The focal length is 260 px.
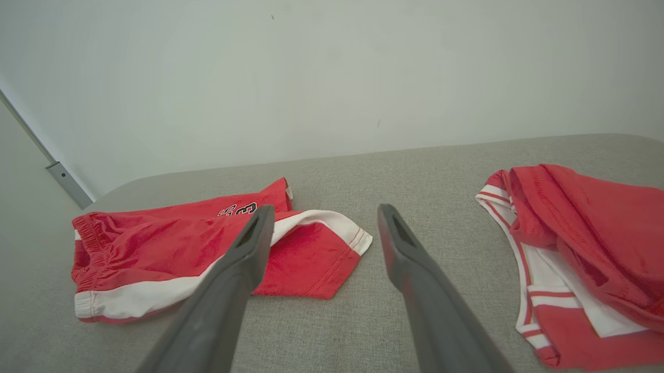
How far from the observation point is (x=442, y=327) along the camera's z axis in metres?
0.062

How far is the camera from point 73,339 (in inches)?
9.65

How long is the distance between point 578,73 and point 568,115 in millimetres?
77

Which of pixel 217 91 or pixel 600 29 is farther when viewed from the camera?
pixel 217 91

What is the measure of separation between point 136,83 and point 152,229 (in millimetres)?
550

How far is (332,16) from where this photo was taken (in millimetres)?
473

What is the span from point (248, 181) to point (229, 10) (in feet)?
1.165

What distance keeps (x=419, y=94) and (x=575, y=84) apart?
0.911 ft

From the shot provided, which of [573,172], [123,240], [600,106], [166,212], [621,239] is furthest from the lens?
[600,106]

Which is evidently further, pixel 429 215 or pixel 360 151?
pixel 360 151

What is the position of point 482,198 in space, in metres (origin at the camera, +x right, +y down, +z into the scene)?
(0.159, 0.013, 0.272)

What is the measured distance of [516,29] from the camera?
0.427 meters

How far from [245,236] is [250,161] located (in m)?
0.645

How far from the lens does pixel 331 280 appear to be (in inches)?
8.75

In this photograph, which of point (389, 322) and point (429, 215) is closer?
point (389, 322)

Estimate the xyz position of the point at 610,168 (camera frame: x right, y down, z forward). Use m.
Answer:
(0.335, -0.021, 0.295)

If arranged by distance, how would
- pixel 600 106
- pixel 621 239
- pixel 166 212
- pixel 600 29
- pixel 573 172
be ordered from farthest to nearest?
pixel 600 106 → pixel 600 29 → pixel 166 212 → pixel 573 172 → pixel 621 239

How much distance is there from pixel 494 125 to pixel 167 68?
2.422 feet

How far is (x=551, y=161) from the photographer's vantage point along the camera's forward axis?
0.326 meters

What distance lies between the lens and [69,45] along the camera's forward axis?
61.5cm

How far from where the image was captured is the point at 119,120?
0.713 meters

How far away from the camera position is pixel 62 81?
68.1cm

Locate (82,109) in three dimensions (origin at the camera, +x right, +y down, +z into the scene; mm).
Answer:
(-722, -222, 722)
